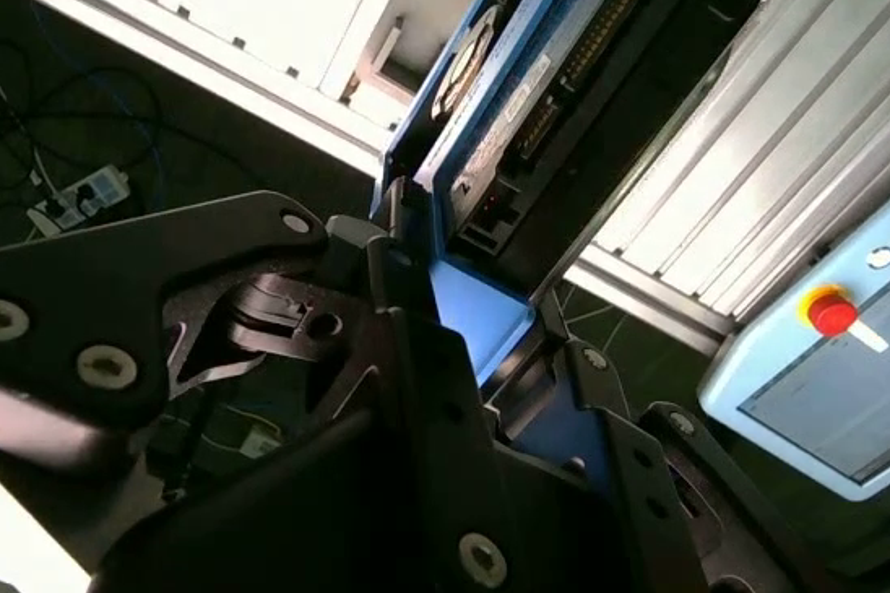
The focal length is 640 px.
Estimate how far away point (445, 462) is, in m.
0.077
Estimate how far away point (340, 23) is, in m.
0.421
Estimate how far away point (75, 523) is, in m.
0.065
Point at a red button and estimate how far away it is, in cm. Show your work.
Location: (830, 312)
Edges: (816, 299), (847, 330)
Size in pixels = sqrt((847 - 816)**2 + (330 - 299)**2) = 44 px
Physical size ~ 3.1 cm
Depth = focal length * physical size / size in pixels = 640 * 3.1 / 44 = 45.1 cm
